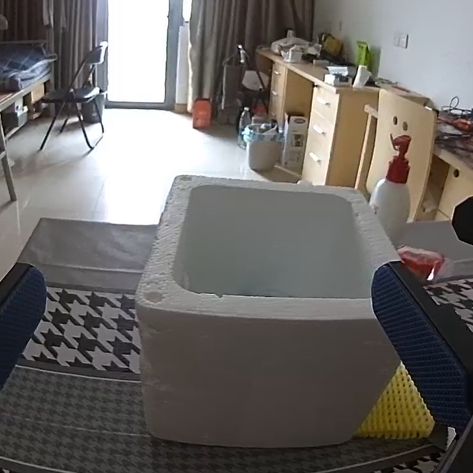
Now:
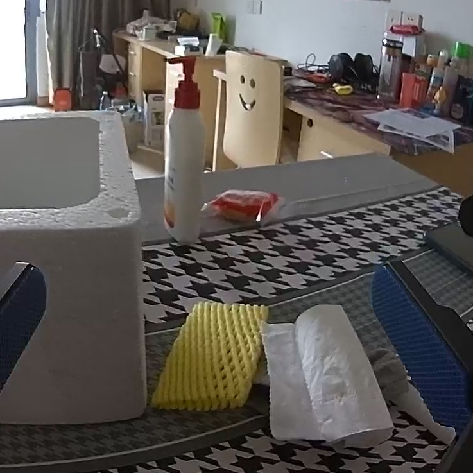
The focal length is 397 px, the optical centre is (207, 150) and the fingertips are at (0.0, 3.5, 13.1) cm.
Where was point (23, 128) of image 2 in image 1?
[275, 198]
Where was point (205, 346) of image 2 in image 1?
[400, 388]
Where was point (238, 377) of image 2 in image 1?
[427, 414]
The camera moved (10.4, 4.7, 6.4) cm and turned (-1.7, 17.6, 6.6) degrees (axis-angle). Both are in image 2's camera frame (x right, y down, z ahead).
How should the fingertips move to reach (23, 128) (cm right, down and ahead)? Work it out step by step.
Match in image 1: (275, 198)
Lens distortion: too large to triangulate
Depth ≈ 28.4 cm
Right of the camera ≈ -14.3 cm
Down from the camera ≈ -1.7 cm
From the fingertips = (right, down, depth) − fingertips = (-14.3, -1.7, 28.4) − (0.0, 3.5, 13.1) = (-14.3, -5.2, 15.3) cm
Would the fingertips close on that exact spot? no
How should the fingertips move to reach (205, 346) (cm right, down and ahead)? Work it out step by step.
Match in image 1: (400, 388)
Lens distortion: too large to triangulate
Depth ≈ 26.1 cm
Right of the camera ≈ -0.2 cm
Down from the camera ≈ 14.1 cm
From the fingertips = (right, down, depth) − fingertips = (-0.2, 14.1, 26.1) − (0.0, 3.5, 13.1) = (-0.2, 10.6, 13.0) cm
Would the fingertips close on that exact spot? no
